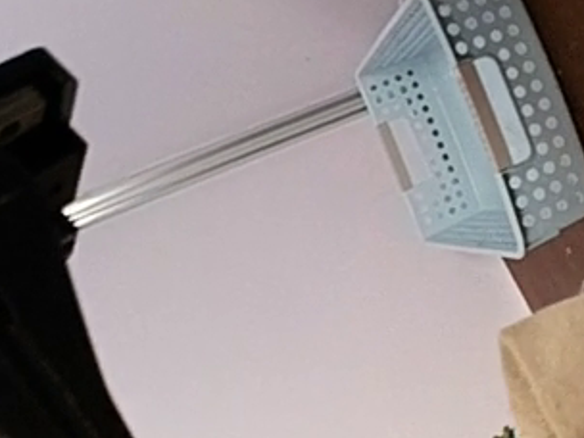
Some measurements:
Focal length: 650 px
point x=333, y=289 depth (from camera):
78.2 centimeters
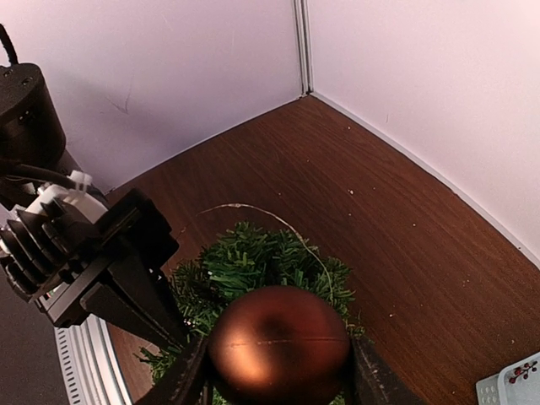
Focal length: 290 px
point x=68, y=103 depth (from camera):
50.2 centimeters
